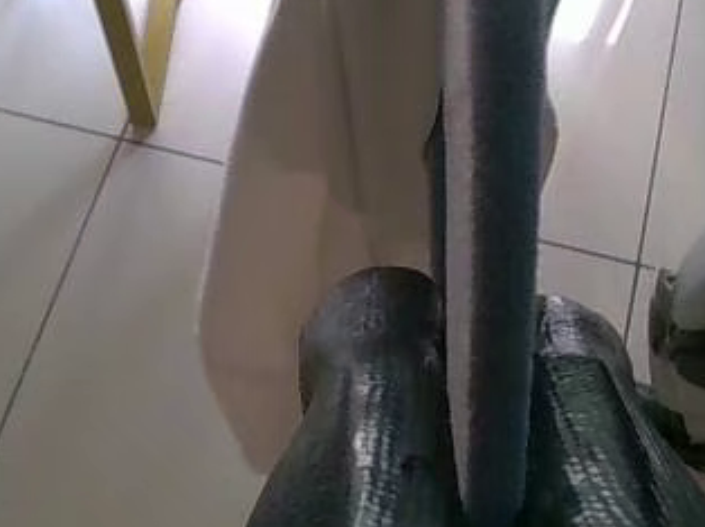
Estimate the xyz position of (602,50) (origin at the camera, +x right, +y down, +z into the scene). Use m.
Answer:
(0.304, -0.259, 1.069)

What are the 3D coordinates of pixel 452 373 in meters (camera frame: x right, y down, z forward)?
(0.007, 0.008, 0.064)

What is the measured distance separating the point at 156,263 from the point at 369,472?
880 mm

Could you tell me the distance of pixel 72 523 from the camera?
852 mm

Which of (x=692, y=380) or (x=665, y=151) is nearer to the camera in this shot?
(x=692, y=380)

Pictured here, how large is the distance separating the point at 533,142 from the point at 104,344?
34.66 inches

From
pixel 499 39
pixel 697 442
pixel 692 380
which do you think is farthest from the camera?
pixel 697 442

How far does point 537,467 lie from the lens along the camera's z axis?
6.3 cm

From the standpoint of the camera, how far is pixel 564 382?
69 millimetres

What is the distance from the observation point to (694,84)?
104.8 cm

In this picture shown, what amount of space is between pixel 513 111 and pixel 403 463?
2.6 centimetres

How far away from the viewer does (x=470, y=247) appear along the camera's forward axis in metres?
0.06

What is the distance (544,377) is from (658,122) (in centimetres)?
103.7

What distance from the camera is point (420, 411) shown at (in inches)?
2.67

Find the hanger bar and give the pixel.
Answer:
(490, 97)

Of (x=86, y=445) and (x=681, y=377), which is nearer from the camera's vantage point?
(x=681, y=377)

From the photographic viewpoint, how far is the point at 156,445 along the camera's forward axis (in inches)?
34.26

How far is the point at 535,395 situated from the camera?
2.68 inches
